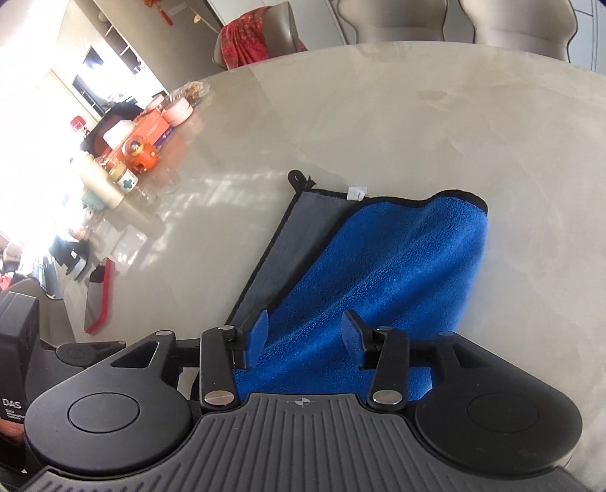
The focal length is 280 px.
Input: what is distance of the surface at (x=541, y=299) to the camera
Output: About 18.8 centimeters
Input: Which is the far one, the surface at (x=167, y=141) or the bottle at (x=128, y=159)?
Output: The surface at (x=167, y=141)
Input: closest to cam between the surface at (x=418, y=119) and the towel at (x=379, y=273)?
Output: The towel at (x=379, y=273)
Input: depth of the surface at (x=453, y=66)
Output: About 39.0 centimeters
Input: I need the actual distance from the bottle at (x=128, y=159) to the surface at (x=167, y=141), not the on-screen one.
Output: About 13.5 centimeters
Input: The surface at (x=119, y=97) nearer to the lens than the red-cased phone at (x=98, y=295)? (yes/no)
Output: No
